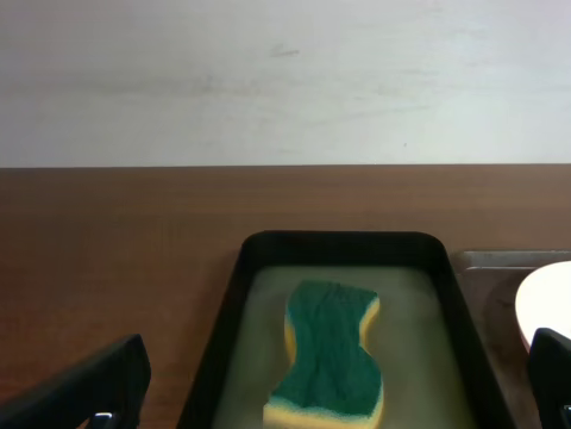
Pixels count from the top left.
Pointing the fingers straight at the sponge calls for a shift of 0.9 centimeters left and 12.9 centimeters down.
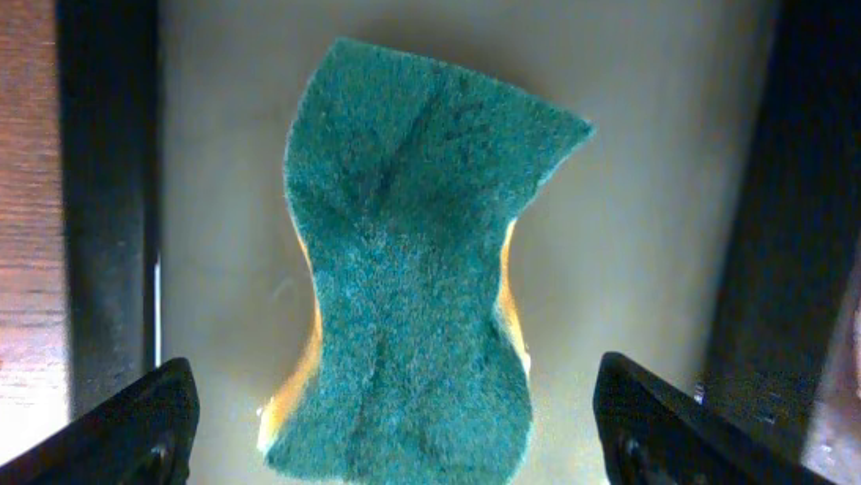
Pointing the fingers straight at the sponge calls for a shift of 0.7 centimeters right and 3.0 centimeters up.
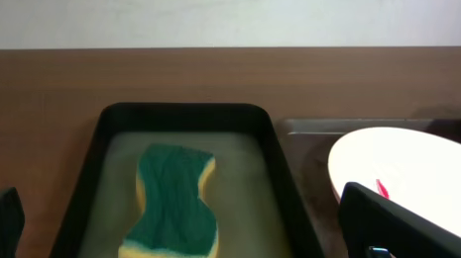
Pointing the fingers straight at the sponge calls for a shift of 0.9 centimeters left and 12.9 centimeters down.
